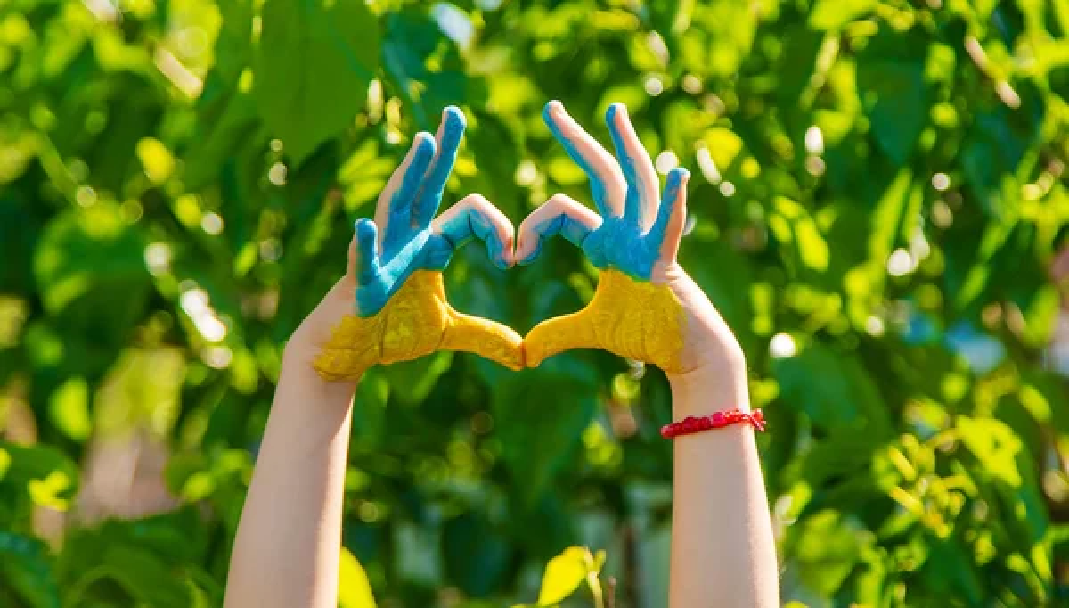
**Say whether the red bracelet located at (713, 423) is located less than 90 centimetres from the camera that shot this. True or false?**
False.

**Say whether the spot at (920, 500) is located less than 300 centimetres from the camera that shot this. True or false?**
True.

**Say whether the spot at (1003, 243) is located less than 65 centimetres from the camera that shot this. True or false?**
False.

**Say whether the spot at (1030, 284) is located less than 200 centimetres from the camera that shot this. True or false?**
True.

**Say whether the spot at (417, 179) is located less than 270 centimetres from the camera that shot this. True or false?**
True.

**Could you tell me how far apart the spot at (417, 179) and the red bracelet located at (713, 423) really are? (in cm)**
20.5 centimetres.

